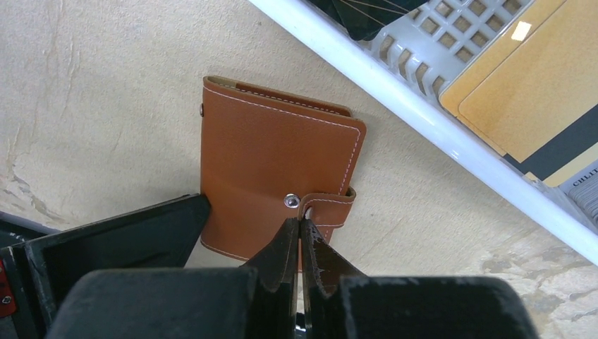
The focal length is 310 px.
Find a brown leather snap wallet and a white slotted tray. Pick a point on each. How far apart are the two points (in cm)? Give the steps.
Brown leather snap wallet: at (283, 138), depth ≈ 14.4 cm
White slotted tray: at (333, 40), depth ≈ 9.6 cm
Offset across the image ≈ 3.2 cm
Depth offset = 14.4 - 9.6 = 4.8 cm
Total distance = √(offset across the image² + depth offset²) = √(3.2² + 4.8²) = 5.8 cm
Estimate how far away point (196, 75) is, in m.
0.151
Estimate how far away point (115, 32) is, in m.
0.146
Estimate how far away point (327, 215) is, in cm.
16.0
